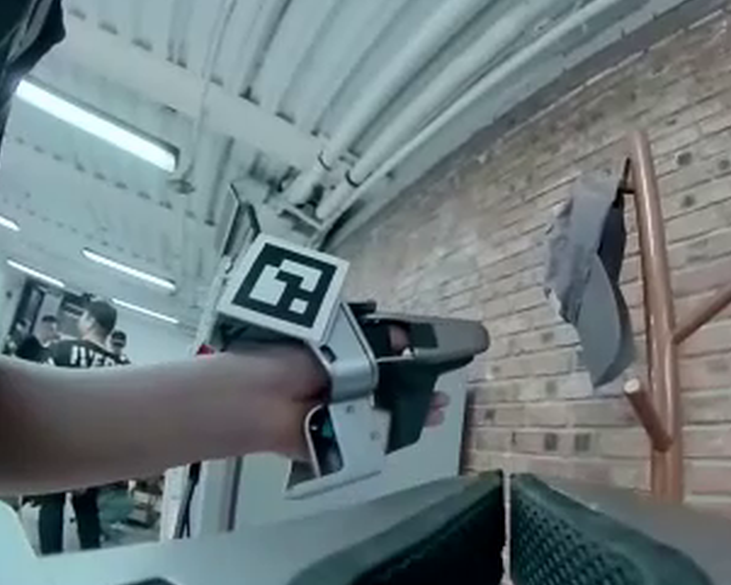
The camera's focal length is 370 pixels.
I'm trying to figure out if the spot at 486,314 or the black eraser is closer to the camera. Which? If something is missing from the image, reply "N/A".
N/A
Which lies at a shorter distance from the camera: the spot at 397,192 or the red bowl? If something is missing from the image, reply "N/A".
N/A
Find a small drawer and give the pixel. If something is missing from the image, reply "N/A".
N/A
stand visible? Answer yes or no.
yes
